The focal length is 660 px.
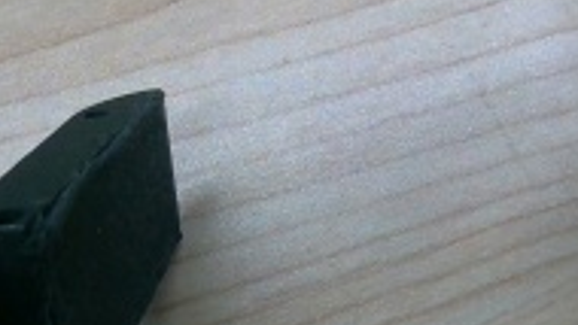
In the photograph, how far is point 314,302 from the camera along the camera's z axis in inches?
3.83

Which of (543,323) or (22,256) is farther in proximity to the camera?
(543,323)

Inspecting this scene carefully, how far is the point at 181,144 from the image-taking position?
11.0 centimetres

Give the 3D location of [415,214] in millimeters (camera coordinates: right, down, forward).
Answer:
(20, 8, 101)

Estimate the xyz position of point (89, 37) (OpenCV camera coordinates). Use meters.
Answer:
(-0.034, -0.022, 0.121)

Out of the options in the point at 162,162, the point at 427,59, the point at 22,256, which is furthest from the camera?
the point at 427,59

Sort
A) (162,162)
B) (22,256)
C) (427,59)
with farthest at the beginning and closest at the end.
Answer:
(427,59) → (162,162) → (22,256)

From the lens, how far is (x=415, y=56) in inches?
4.41

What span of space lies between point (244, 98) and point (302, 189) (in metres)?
0.019

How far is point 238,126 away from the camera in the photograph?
0.110 metres

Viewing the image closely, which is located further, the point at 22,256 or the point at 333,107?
the point at 333,107

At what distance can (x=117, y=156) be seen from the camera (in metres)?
0.079

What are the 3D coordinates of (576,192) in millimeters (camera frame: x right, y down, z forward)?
(45, 5, 99)

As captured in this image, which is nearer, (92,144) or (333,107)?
(92,144)

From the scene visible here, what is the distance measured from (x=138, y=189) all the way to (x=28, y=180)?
0.014m

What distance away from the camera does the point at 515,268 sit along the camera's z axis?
0.313ft

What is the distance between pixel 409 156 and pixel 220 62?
0.037 m

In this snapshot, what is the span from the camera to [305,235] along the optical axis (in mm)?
102

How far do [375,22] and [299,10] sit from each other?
14 mm

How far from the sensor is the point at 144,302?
0.286ft

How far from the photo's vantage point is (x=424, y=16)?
11.5 cm
